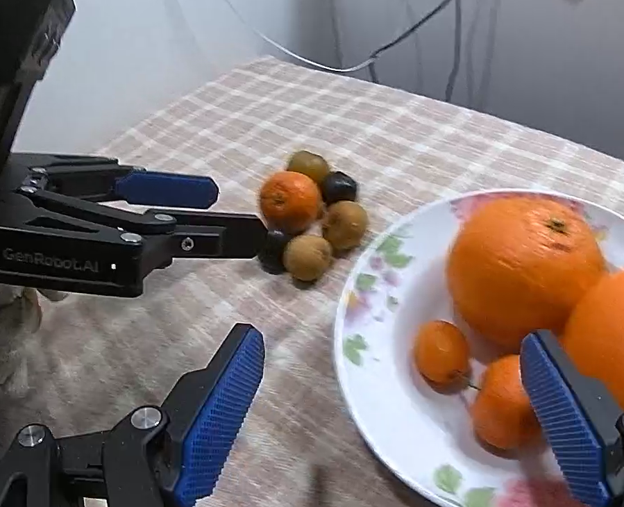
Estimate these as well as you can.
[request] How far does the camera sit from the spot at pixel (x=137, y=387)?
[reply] around 0.21 metres
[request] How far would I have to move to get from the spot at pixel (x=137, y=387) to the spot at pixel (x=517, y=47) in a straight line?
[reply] around 0.50 metres
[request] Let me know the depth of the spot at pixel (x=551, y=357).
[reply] around 0.09 metres
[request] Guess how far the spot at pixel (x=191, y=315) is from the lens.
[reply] around 0.24 metres
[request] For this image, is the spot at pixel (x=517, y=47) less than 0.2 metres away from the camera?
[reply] nope
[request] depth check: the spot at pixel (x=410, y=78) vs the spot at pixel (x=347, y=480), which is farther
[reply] the spot at pixel (x=410, y=78)
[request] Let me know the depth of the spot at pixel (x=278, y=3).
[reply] around 0.52 metres
